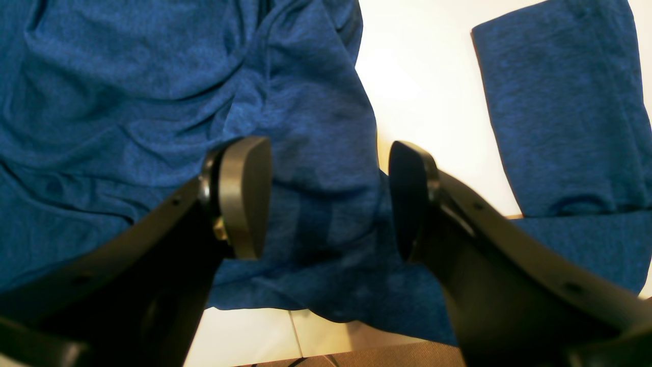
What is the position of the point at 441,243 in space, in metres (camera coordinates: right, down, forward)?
(0.034, 0.018, 0.082)

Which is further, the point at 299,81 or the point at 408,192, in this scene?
the point at 299,81

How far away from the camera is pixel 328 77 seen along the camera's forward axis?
183 millimetres

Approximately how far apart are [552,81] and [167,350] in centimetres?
23.0

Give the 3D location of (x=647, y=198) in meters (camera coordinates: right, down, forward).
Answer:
(0.201, 0.009, 0.171)

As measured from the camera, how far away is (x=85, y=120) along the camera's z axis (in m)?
0.211

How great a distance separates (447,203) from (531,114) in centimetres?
14.3

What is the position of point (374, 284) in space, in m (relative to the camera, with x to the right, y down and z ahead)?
(0.034, 0.072, 0.199)

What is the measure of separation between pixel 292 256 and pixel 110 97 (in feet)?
0.581

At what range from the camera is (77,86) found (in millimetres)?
206

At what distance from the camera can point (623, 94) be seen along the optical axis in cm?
16.7

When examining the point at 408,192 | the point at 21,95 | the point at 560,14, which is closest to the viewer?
the point at 408,192

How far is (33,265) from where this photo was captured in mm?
231

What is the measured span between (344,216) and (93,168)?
0.646ft

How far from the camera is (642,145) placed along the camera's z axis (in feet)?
0.556

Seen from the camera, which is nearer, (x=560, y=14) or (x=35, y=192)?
(x=560, y=14)

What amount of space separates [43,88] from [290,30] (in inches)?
7.89

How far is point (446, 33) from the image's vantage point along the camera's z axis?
177 mm

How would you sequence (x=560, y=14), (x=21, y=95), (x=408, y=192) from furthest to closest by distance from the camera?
(x=21, y=95), (x=560, y=14), (x=408, y=192)

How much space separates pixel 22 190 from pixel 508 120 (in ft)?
1.213

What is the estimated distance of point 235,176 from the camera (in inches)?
3.21

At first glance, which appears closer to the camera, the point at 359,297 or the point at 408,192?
the point at 408,192

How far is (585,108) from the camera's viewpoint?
0.558 feet
